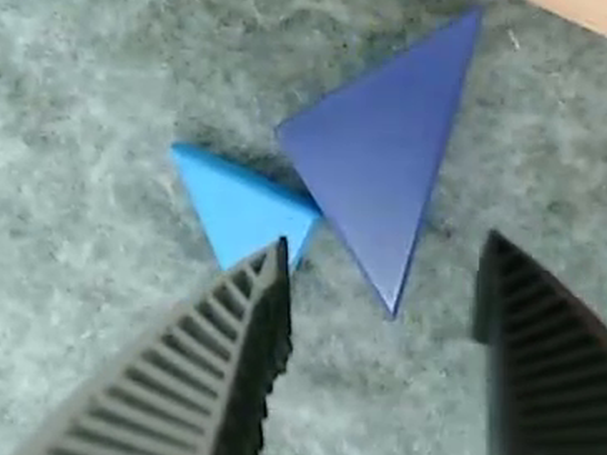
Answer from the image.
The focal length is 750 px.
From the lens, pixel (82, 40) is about 15.5 cm away.
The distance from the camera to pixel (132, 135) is 16.0 cm.
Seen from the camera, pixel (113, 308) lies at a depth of 17.6 cm.
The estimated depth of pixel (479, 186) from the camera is 15.1 cm.
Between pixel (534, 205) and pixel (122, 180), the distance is 8.6 cm.
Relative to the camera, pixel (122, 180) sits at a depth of 16.4 cm.
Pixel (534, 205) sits 15.1 cm from the camera.
